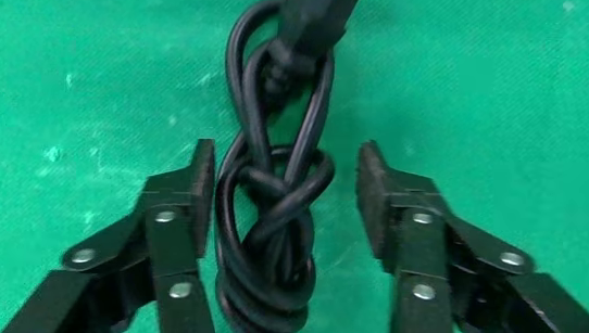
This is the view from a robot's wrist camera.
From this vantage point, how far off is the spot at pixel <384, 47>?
About 18.7 cm.
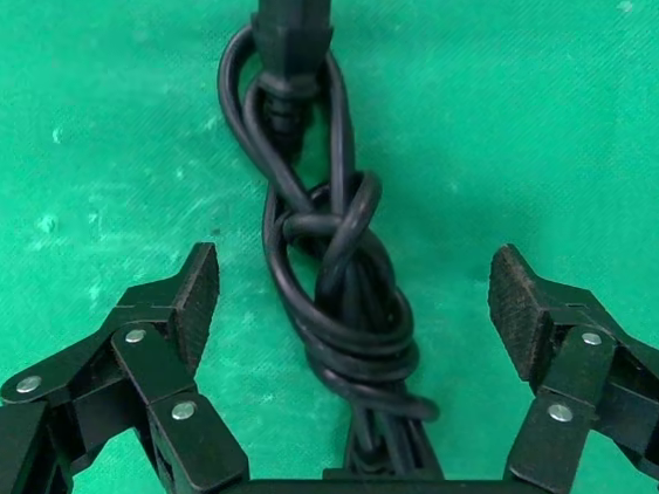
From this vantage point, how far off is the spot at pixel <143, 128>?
About 17.5 cm.
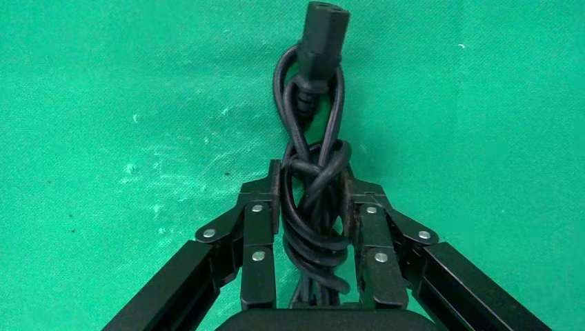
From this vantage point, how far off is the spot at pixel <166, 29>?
About 17.2 cm.
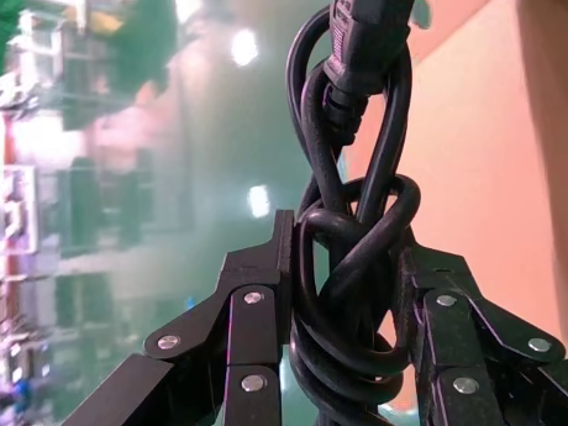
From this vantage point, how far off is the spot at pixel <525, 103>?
About 31.1 cm.
